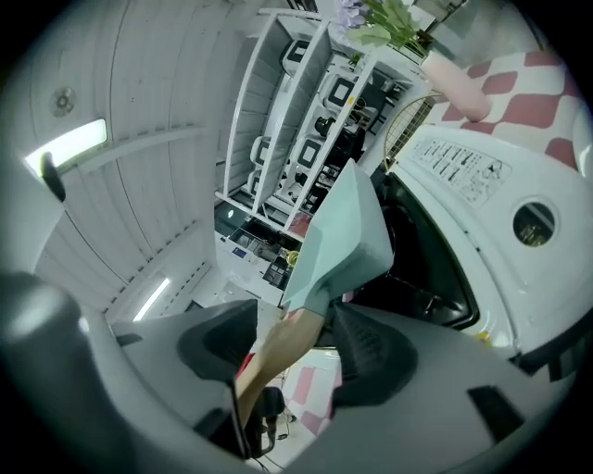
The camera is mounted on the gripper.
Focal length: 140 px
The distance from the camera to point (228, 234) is 214 inches.
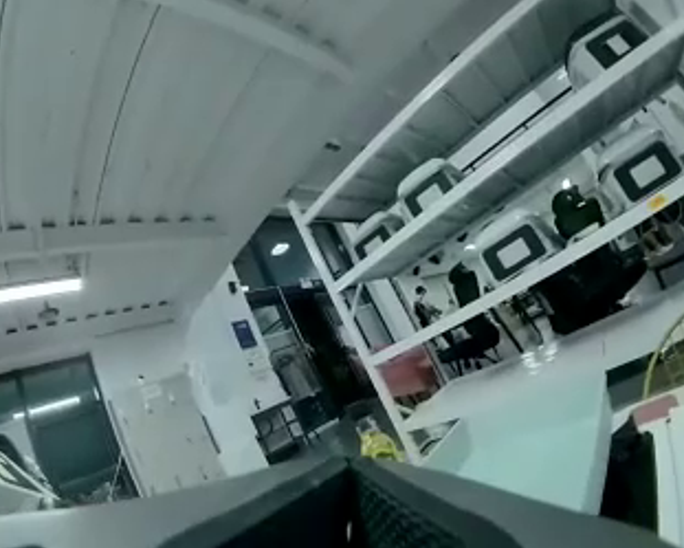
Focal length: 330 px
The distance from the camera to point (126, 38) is 53 inches.
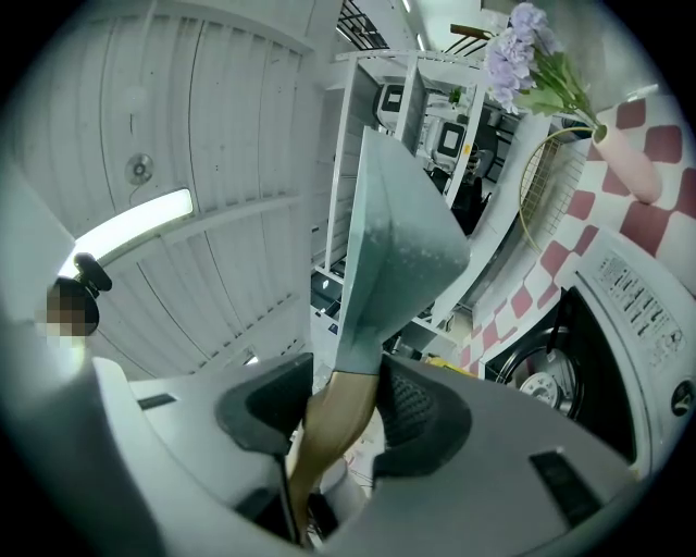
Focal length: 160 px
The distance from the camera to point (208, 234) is 54 inches.
